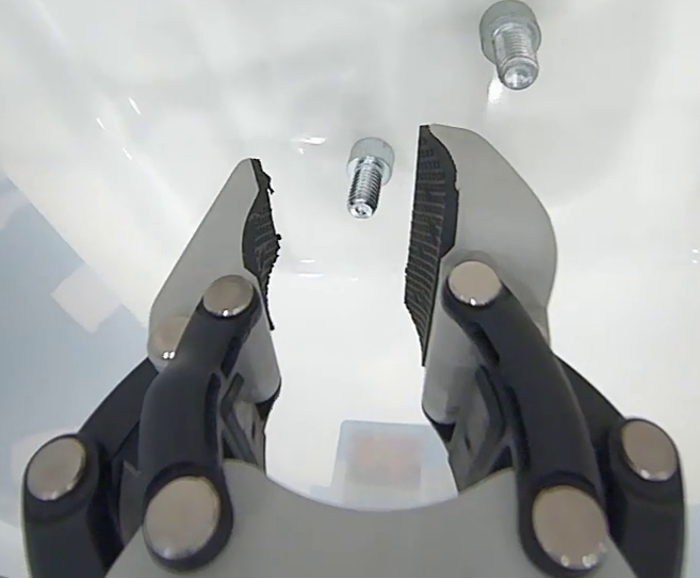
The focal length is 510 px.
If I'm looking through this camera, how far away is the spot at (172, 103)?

0.133 metres

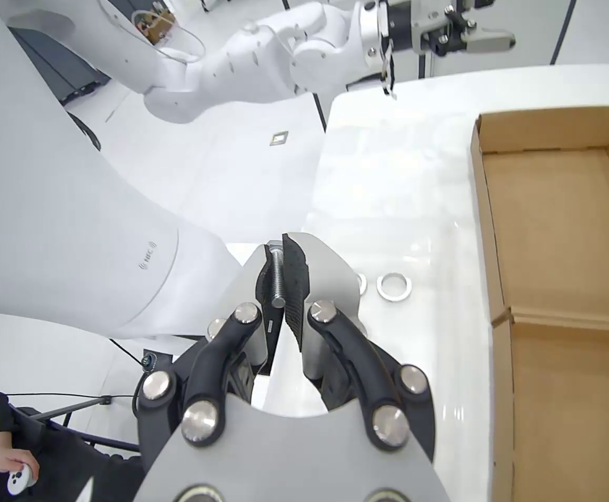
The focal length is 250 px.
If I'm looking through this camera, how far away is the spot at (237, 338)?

0.078 metres

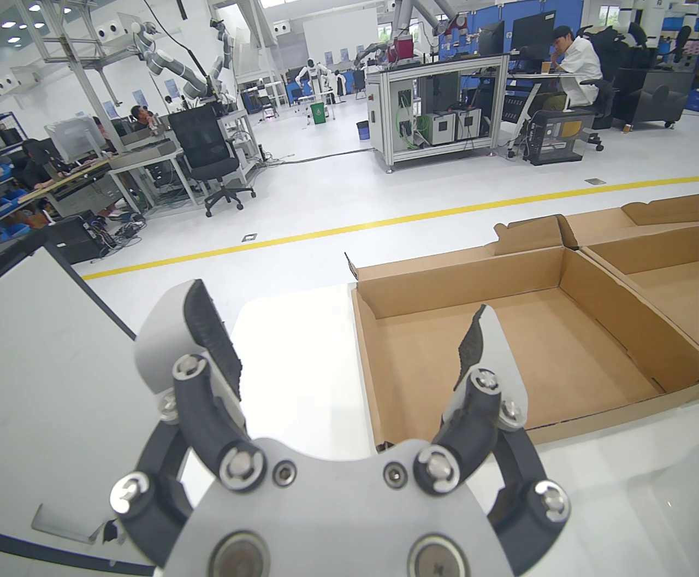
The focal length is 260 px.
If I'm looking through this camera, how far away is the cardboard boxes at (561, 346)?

0.314 metres

